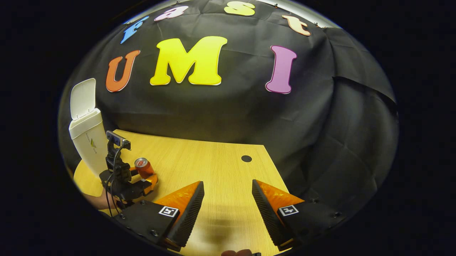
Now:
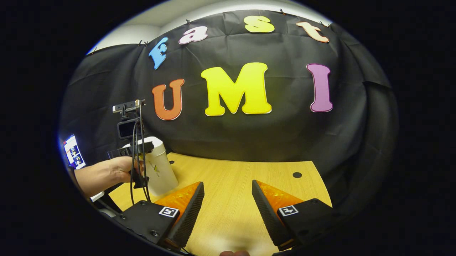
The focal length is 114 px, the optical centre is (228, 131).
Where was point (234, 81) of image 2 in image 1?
[187, 51]
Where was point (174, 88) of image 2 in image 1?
[128, 58]
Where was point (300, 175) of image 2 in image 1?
[249, 159]
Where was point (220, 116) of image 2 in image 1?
[164, 85]
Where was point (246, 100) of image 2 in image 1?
[195, 70]
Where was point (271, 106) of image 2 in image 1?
[221, 78]
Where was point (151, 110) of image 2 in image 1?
[102, 82]
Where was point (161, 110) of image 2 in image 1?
[111, 81]
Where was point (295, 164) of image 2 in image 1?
[244, 146]
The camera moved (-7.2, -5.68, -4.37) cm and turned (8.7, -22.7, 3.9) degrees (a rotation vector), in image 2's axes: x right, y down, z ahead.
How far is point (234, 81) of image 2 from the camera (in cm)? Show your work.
In image 1: (187, 51)
Lens distortion: too large to triangulate
Estimated depth ≈ 52.6 cm
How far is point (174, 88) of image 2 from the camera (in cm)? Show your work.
In image 1: (128, 58)
Lens distortion: too large to triangulate
Estimated depth ≈ 62.2 cm
